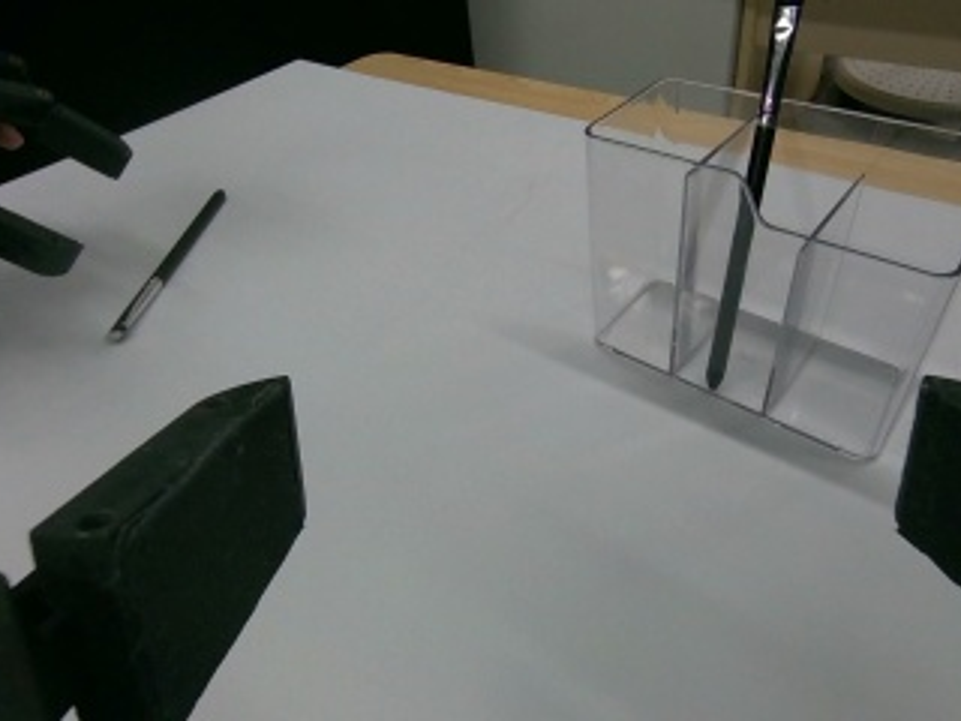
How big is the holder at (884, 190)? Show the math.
Real span ≈ 12.5 cm
Edges: (586, 150), (944, 306)
Span in pixels = √((944 - 586)² + (306 - 150)²) = 391 px
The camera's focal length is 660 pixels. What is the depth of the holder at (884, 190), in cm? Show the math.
Depth = focal length × real span / span in pixels = 660 × 12.5 / 391 = 21.1 cm
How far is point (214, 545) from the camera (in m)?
0.07
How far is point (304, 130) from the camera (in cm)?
50.7
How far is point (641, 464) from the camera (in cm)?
24.7
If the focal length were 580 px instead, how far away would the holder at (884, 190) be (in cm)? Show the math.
Depth = focal length × real span / span in pixels = 580 × 12.5 / 391 = 18.5 cm
